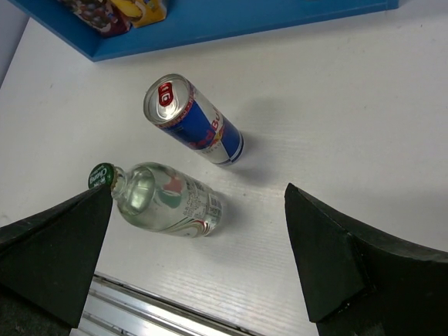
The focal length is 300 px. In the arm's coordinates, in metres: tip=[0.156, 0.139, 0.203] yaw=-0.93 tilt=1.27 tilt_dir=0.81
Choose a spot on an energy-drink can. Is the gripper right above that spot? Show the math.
Energy-drink can: pixel (194, 121)
Spot straight below the gripper: (296, 232)
Error right in the picture ≈ -0.060 m
Error up in the picture ≈ 0.093 m
Picture right, in the arm's axes = (cos(yaw), sin(yaw)) = (cos(-0.93), sin(-0.93)) = (0.598, -0.802)
Picture up, in the arm's axes = (-sin(yaw), cos(yaw)) = (0.802, 0.598)
Move = error right × picture right + error up × picture up = -0.060 × (0.598, -0.802) + 0.093 × (0.802, 0.598) = (0.039, 0.104) m
Goal = tip + move = (0.156, 0.139) + (0.039, 0.104) = (0.195, 0.243) m
Length of the move = √(0.039² + 0.104²) = 0.111 m
Lined up (within 0.02 m)? 0.111 ≥ 0.02, so no
